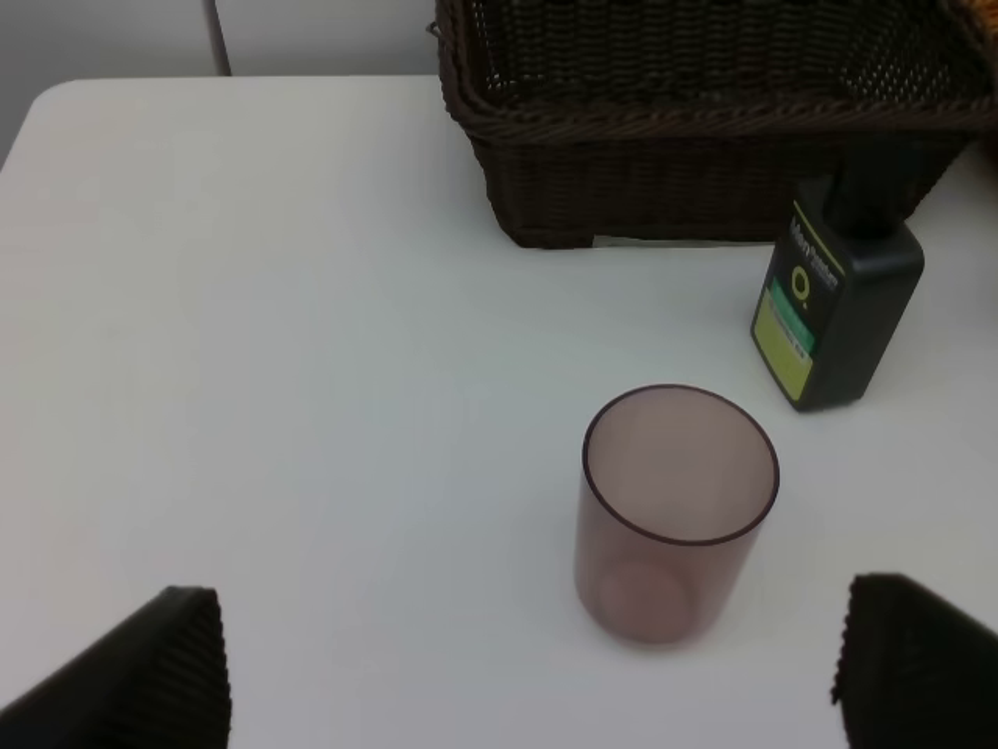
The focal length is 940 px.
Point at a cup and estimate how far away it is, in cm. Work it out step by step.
Location: (680, 468)
Opposite edges: (668, 641), (686, 388)
Size in pixels = √((686 − 668)² + (641 − 388)²) = 254 px
True size ≈ 9.9 cm
Depth = focal length × true size ÷ size in pixels = 940 × 9.9 ÷ 254 = 36.6 cm
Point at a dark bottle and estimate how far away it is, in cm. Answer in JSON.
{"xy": [847, 266], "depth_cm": 39.1}
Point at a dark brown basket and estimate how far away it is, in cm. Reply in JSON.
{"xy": [618, 117], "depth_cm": 45.1}
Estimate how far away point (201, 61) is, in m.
0.655
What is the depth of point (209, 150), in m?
0.588
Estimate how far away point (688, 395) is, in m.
0.354
